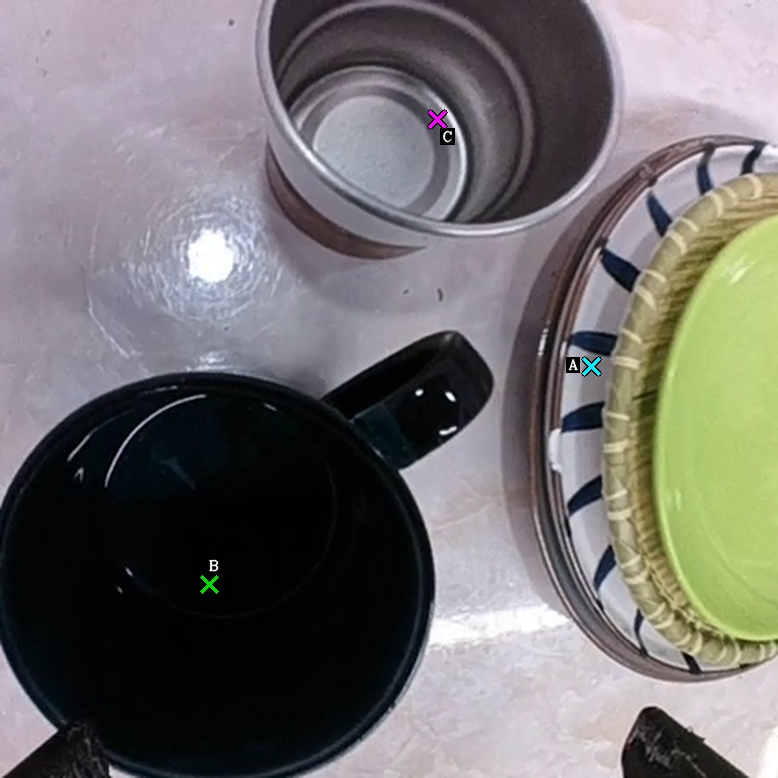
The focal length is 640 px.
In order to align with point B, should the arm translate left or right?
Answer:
Should be left.
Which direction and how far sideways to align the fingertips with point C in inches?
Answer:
Around 1.0 inches to the right.
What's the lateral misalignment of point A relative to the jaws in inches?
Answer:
Looks like 2.6 inches to the right.
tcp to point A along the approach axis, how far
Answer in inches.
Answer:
Roughly 4.1 inches ahead of the tips.
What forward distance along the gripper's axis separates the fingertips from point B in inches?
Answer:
3.7 inches ahead.
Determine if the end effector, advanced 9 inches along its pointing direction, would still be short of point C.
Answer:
No.
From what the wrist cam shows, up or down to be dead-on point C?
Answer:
Should be up.
